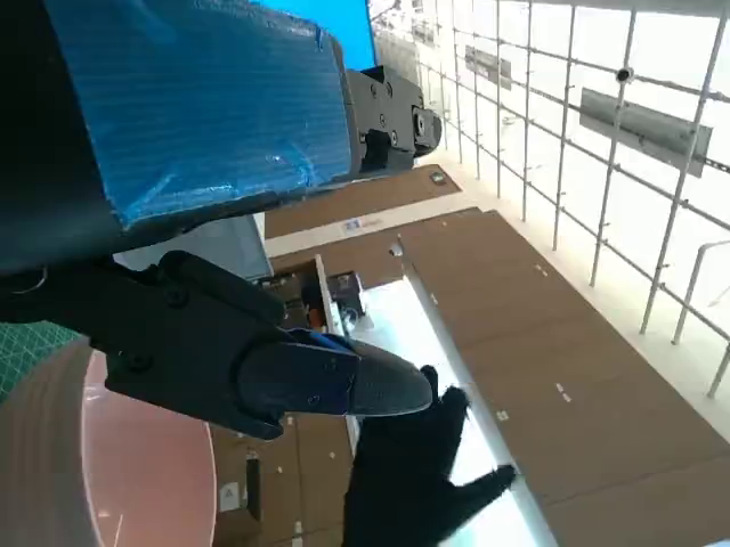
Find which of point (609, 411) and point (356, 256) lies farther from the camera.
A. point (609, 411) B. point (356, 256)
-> B.
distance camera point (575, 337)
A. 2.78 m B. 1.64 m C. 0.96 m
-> A.
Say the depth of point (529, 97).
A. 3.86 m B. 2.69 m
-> A.
